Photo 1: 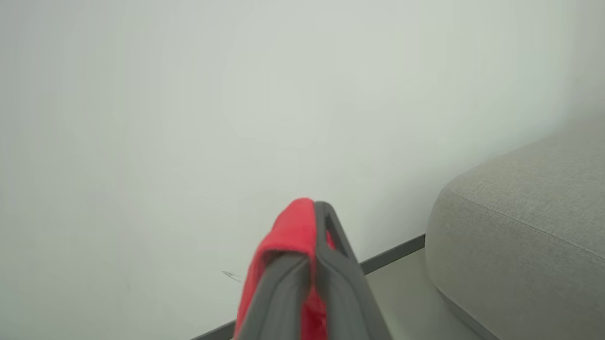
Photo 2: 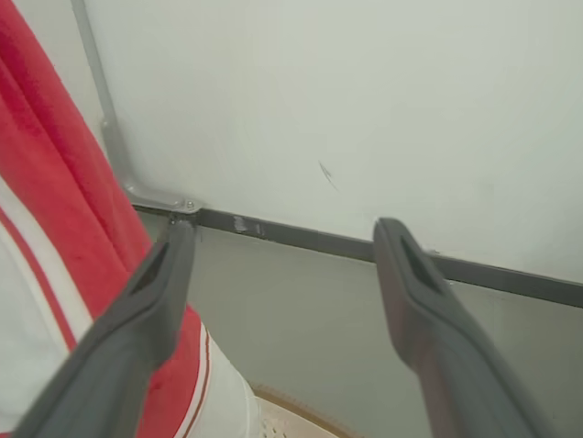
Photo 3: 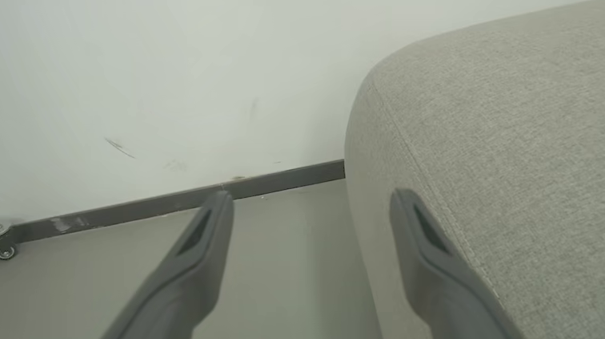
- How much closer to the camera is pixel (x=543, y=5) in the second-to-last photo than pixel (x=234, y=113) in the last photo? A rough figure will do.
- 0.16 meters
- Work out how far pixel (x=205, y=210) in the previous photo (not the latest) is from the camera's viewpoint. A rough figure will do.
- 1.02 meters
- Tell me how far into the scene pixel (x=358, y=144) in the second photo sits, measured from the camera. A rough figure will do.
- 0.79 meters
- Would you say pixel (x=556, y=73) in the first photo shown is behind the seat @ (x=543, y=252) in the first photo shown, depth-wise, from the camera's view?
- yes
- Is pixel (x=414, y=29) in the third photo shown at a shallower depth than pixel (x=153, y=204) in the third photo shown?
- yes
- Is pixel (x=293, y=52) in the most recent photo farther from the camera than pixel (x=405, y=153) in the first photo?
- no
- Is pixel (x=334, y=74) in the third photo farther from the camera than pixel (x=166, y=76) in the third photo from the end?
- yes
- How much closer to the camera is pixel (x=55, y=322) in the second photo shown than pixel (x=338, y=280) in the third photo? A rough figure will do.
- 0.46 meters
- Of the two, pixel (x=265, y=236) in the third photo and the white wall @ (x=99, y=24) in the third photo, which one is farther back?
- pixel (x=265, y=236) in the third photo
